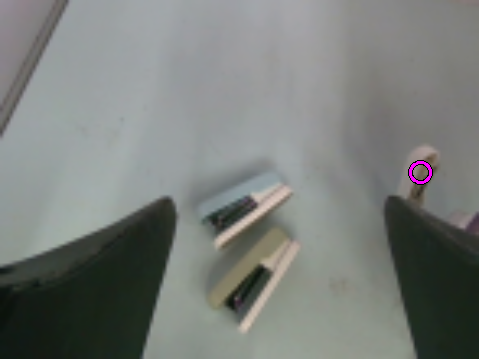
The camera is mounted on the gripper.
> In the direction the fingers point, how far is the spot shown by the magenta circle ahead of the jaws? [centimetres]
Close to 13.3 centimetres.
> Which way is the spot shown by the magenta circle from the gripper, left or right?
I'm going with right.
